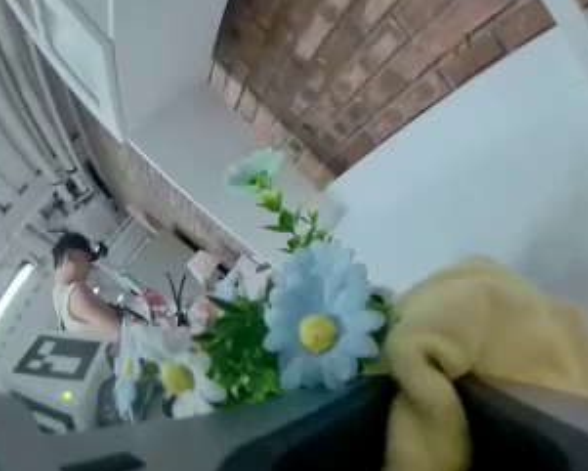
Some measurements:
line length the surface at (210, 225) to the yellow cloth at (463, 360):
2.048 meters.
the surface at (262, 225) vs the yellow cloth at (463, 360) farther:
The surface at (262, 225).
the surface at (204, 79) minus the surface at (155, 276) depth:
-1.773 meters.
